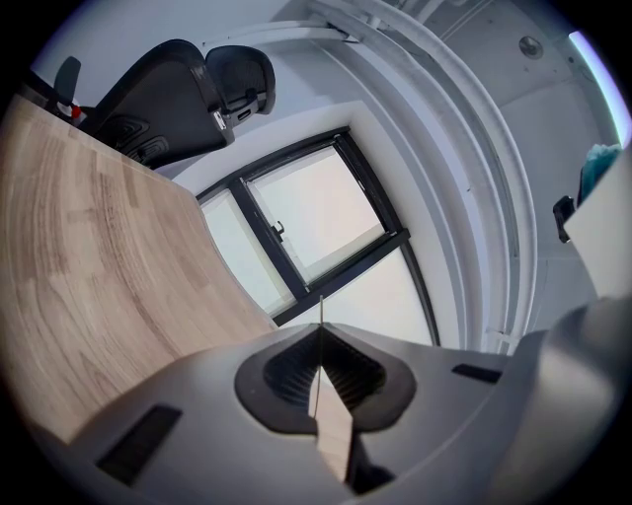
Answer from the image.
point <327, 311> depth (from camera) (cm): 101
3D distance between point <219, 226> and point <327, 305> (cm): 89
range point <289, 117> to point <273, 268> (cm): 85
point <289, 117> camera range (cm): 58
camera distance point <391, 221> minus point <384, 158> (cm): 18
point <219, 226> or point <327, 305> in front: point <219, 226>
direct distance point <327, 311>–point <384, 158> (cm): 111
